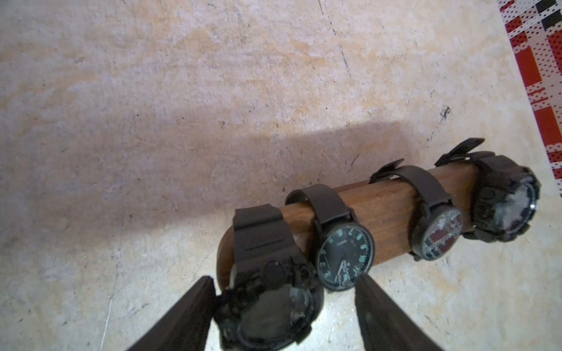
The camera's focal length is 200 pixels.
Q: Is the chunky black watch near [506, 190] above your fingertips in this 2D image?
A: Yes.
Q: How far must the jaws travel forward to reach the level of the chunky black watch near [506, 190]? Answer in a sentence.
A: Counting only the direction the gripper points, the chunky black watch near [506, 190] is ahead of the jaw tips by 5.9 centimeters.
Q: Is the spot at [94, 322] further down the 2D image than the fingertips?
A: Yes.
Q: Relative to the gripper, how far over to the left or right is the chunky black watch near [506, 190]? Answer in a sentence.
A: The left/right gap between the gripper fingers and the chunky black watch near [506, 190] measures 16.1 centimeters to the right.
